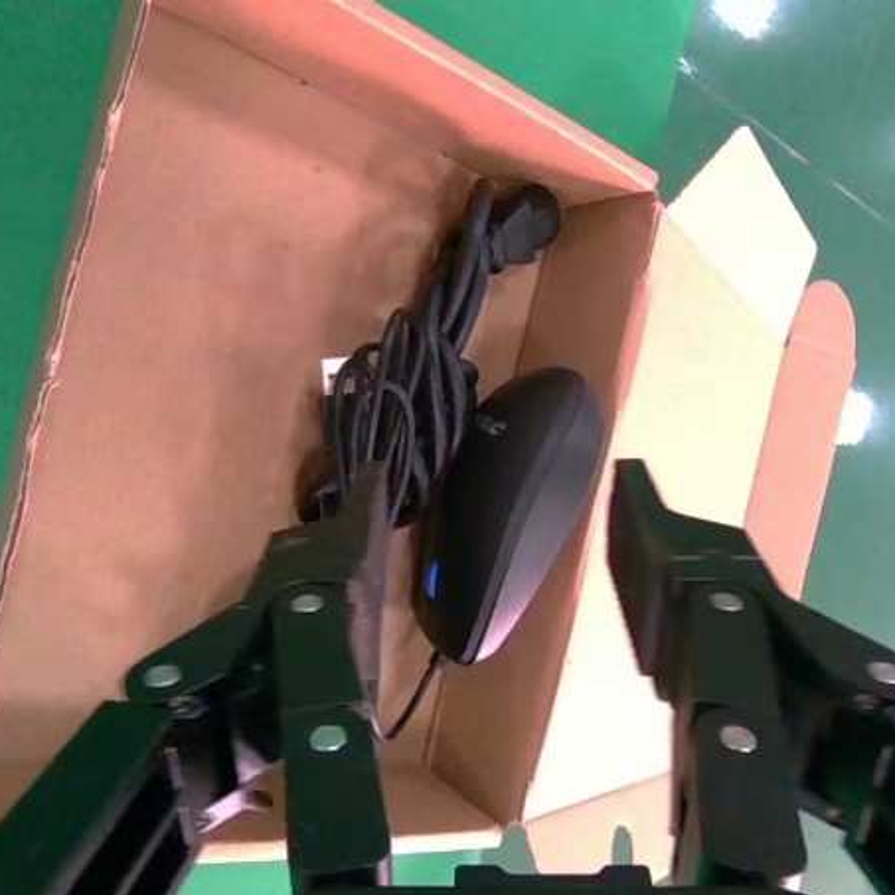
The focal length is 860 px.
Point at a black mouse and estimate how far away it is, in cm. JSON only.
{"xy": [506, 504], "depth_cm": 27.9}
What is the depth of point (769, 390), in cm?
43.2
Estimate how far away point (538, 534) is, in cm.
28.3
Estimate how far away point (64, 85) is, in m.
0.235
